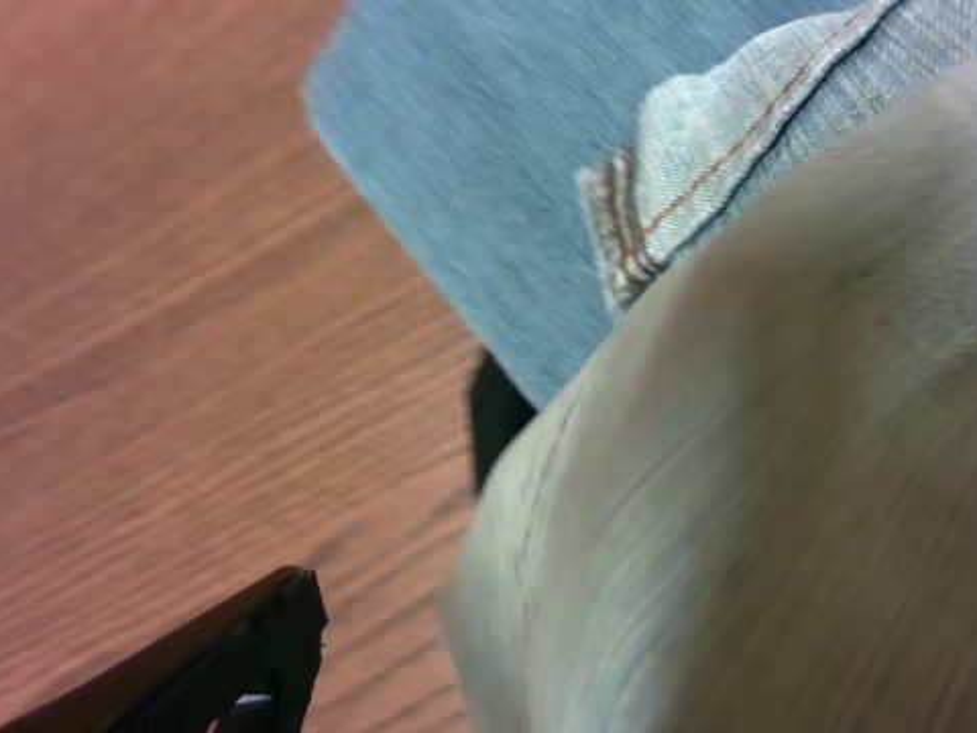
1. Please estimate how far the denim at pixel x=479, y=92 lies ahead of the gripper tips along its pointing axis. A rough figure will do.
8 cm.
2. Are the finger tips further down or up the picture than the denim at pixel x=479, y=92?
Down.
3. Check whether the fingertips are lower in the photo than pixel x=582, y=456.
Yes.
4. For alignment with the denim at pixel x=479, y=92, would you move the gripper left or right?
Left.
